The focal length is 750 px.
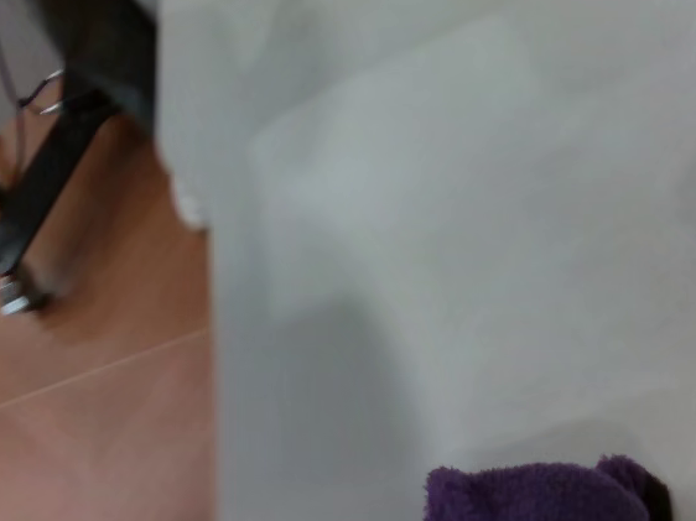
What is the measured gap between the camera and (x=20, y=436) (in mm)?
527

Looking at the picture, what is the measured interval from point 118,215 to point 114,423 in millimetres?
185

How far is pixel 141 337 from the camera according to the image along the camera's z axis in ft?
1.79

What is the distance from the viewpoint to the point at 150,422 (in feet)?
1.65

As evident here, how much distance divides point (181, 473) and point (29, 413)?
139 millimetres

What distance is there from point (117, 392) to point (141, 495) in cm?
8.2

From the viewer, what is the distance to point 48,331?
577mm

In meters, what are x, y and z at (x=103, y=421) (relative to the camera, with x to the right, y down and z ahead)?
(-0.167, 0.110, 0.512)

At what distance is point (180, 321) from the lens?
0.54 meters

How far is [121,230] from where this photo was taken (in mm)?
607

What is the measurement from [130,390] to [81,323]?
8.4 cm

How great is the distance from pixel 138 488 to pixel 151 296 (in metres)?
0.15

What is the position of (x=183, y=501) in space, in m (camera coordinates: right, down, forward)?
(-0.101, 0.149, 0.461)

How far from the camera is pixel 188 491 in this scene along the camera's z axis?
464mm

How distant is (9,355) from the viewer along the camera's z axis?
576mm

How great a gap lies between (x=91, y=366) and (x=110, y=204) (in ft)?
0.48

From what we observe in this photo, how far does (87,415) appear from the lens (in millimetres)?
519

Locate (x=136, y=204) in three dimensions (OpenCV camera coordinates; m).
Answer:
(-0.173, -0.046, 0.617)
